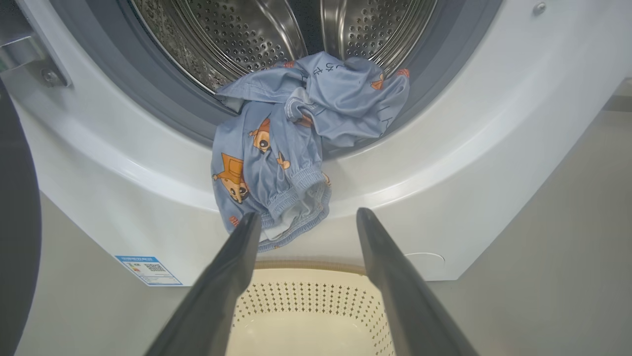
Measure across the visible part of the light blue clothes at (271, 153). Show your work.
Real span ≈ 19.8 cm
Opposite edges: (223, 223), (338, 59)
Apparent span = sqrt((338 - 223)^2 + (223 - 59)^2) = 200 px
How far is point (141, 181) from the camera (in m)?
0.244
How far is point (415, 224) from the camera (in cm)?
28.8
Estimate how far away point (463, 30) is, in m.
0.165
